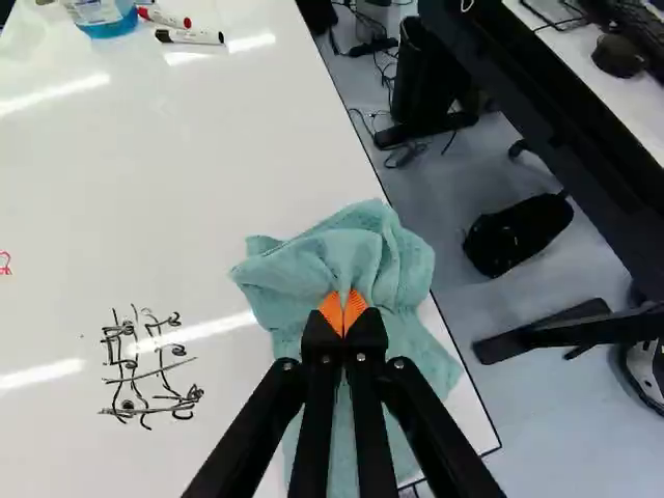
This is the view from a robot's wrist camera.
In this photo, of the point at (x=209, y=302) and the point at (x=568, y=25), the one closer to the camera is the point at (x=209, y=302).
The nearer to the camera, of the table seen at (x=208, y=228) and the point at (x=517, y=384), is the table seen at (x=208, y=228).
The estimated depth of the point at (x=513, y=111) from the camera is 552 millimeters.
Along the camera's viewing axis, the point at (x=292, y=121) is 346 millimeters out.
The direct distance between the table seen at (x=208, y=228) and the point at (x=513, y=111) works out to 672 millimeters.
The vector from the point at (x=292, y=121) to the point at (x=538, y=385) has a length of 1202 millimeters.
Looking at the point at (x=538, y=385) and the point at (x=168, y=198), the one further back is the point at (x=538, y=385).
